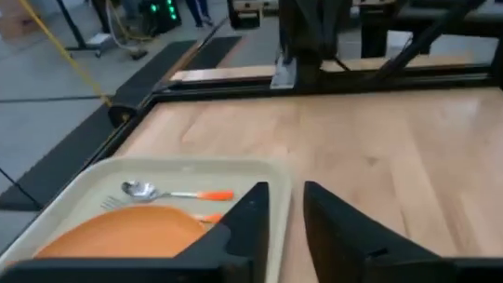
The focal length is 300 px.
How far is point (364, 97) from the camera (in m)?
0.608
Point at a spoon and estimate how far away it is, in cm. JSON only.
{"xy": [139, 190], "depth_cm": 46.4}
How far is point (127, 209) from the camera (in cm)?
40.0
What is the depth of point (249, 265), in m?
0.058
